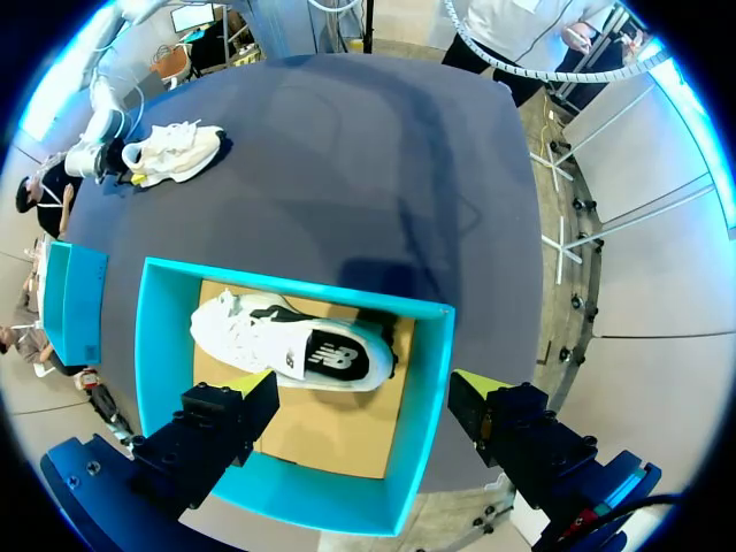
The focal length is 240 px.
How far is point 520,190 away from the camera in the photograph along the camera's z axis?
382 mm

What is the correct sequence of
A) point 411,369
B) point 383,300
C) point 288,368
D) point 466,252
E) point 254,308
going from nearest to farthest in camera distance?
point 383,300 < point 288,368 < point 254,308 < point 411,369 < point 466,252

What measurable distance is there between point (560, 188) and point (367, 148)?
167.0 cm

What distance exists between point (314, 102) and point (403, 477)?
0.664 m

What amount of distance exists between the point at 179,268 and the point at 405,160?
0.383 m

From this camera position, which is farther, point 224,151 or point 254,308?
point 224,151

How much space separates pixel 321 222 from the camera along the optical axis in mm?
370

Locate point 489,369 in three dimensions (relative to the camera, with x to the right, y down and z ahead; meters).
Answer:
(0.198, 0.141, 0.337)

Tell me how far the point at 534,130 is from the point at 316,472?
2.275 m

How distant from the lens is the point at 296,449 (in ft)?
1.033

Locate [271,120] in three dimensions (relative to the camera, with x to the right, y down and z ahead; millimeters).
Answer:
(-198, -341, 404)

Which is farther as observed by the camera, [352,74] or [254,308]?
[352,74]

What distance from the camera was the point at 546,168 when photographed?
1.237 metres

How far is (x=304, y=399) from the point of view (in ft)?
1.079

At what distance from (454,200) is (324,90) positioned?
0.381 metres

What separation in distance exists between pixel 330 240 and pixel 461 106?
0.431m

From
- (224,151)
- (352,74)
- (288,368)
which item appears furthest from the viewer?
(352,74)

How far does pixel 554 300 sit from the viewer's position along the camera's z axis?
1120 mm

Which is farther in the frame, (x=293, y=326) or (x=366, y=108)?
(x=366, y=108)

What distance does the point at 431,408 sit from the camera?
203mm

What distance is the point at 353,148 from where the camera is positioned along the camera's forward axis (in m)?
0.390

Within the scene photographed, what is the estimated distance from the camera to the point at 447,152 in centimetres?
39.1

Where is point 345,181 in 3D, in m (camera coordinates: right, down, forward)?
(-0.033, -0.167, 0.380)
